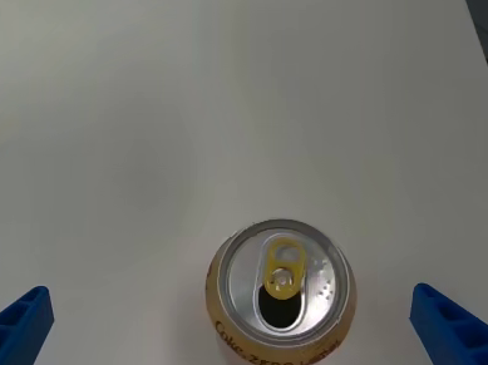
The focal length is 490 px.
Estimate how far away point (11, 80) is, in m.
0.427
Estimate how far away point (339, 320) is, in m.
0.197
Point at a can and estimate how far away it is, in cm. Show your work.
Pixel: (277, 295)
Opposite edges: (212, 323), (349, 268)
Size in pixels = √((349 − 212)² + (323 − 268)²) = 148 px
Real size ≈ 6.2 cm
Distance from the camera = focal length × real size ÷ size in pixels = 490 × 6.2 ÷ 148 = 20.5 cm
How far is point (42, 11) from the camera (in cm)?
47.0
